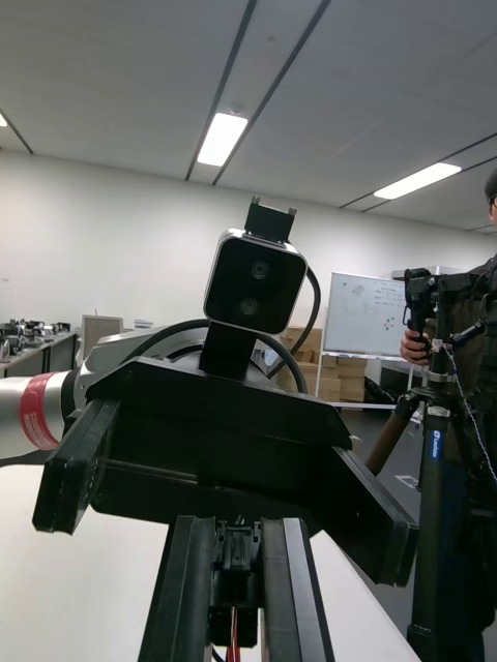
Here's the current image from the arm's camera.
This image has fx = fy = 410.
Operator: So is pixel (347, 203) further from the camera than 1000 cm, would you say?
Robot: No
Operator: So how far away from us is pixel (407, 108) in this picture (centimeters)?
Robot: It's roughly 323 cm from the lens.
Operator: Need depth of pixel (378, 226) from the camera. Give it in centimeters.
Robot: It's about 602 cm away.
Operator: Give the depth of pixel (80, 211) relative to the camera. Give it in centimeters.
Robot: The camera is 507 cm from pixel (80, 211).
